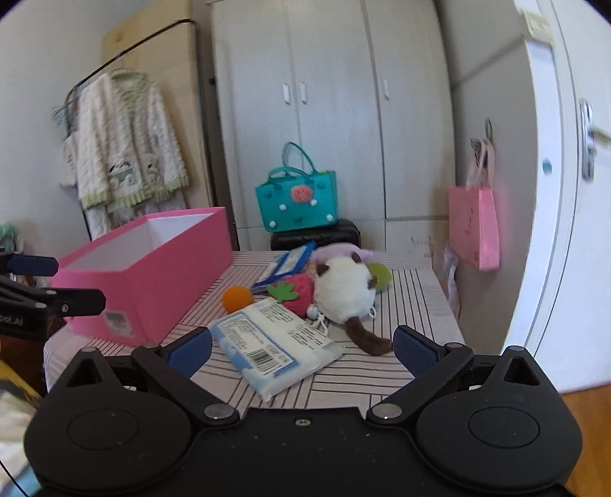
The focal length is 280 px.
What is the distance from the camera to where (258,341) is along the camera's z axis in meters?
0.290

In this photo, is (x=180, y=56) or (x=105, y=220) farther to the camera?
(x=180, y=56)

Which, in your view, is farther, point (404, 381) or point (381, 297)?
point (381, 297)

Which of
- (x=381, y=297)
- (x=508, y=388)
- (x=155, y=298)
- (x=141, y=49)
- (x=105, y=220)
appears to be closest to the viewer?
(x=508, y=388)

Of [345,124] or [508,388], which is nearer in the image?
[508,388]

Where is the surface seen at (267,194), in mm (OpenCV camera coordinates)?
(-133, -272, 1074)

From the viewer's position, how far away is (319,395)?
23.9 centimetres

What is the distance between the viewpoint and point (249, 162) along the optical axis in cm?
121.2

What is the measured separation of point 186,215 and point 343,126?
33.91 inches

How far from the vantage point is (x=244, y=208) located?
129.8cm

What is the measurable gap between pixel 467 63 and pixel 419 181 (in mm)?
592

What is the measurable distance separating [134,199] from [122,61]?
734 millimetres

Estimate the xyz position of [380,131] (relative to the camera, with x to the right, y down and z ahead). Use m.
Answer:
(0.339, -0.575, 1.097)

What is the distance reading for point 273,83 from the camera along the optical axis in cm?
105.9

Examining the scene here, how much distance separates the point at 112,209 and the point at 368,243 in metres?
1.162

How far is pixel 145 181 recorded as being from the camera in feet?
3.608

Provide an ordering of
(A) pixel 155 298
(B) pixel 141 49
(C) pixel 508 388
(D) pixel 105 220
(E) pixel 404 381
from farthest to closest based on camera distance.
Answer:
(B) pixel 141 49 > (D) pixel 105 220 > (A) pixel 155 298 > (E) pixel 404 381 > (C) pixel 508 388

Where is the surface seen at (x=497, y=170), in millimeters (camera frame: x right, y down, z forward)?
(639, -311, 735)

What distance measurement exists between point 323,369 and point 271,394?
6.2 centimetres

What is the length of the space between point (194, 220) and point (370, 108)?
935 millimetres

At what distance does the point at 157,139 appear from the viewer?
1142 millimetres

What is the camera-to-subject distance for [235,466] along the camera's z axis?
1.64 inches

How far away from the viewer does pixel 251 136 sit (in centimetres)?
116.4
